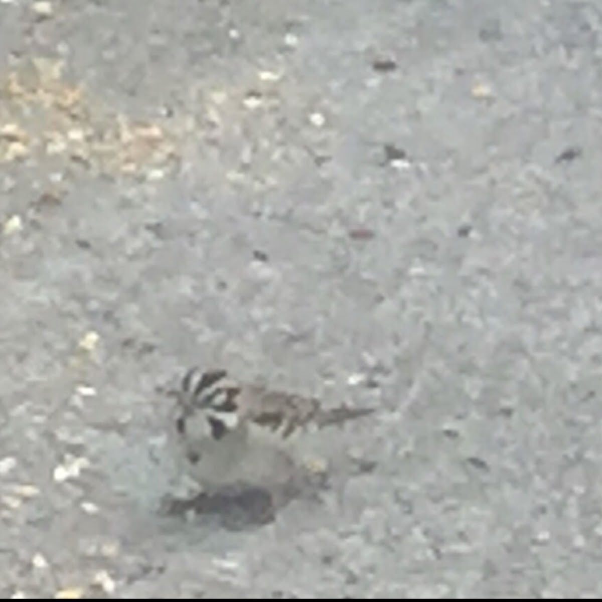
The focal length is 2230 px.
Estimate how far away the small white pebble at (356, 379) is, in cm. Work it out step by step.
Opposite edges: (347, 379), (365, 379)
Real span: about 3.5 cm
Span in the image = 365 - 347 = 18 px
Distance from the camera = focal length * real span / span in the image = 2230 * 3.5 / 18 = 433.6 cm
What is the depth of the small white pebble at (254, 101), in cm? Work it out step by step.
Opposite edges: (242, 100), (263, 100)
Real span: about 4.7 cm
Span in the image = 263 - 242 = 21 px
Distance from the camera = focal length * real span / span in the image = 2230 * 4.7 / 21 = 499.1 cm
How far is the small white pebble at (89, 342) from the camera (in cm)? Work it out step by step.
Opposite edges: (79, 341), (99, 341)
Real span: about 3.8 cm
Span in the image = 99 - 79 = 20 px
Distance from the camera = focal length * real span / span in the image = 2230 * 3.8 / 20 = 423.7 cm
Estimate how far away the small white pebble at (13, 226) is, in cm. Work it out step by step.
Opposite edges: (12, 215), (12, 233)
Real span: about 3.8 cm
Span in the image = 233 - 215 = 18 px
Distance from the camera = focal length * real span / span in the image = 2230 * 3.8 / 18 = 470.8 cm
